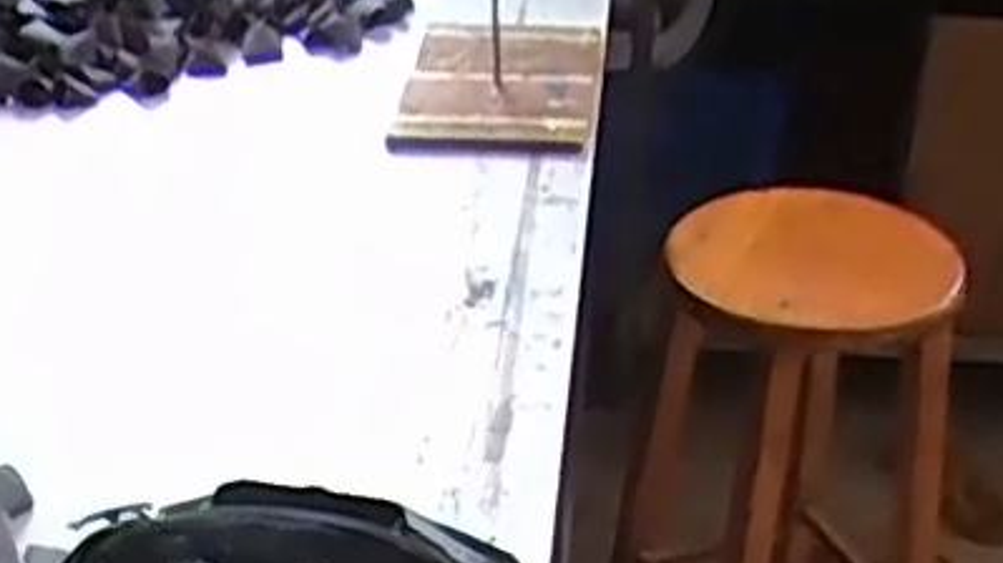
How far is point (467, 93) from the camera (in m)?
1.32
